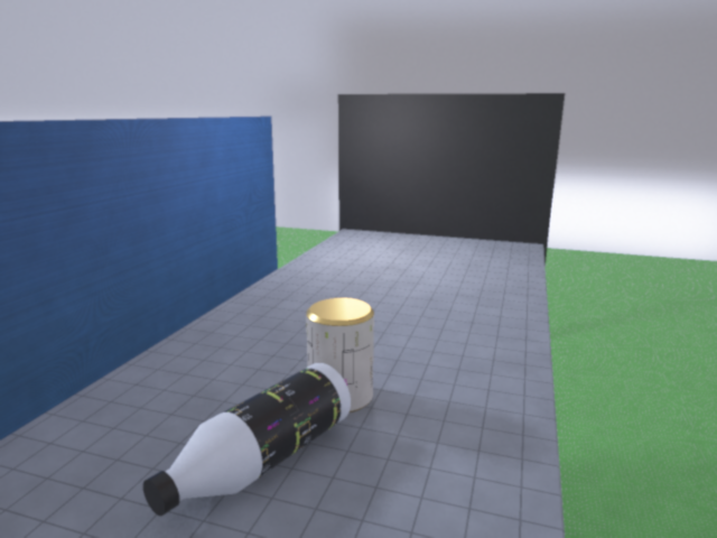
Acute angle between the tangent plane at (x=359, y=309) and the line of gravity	90 deg
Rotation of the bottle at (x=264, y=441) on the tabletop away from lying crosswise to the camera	52 deg
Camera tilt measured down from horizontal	17 deg
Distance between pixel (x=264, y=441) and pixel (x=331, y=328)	136 mm
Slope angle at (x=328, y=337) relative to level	90 deg
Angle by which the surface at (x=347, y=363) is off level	90 deg
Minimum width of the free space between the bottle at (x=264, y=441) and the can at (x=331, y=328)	5 mm
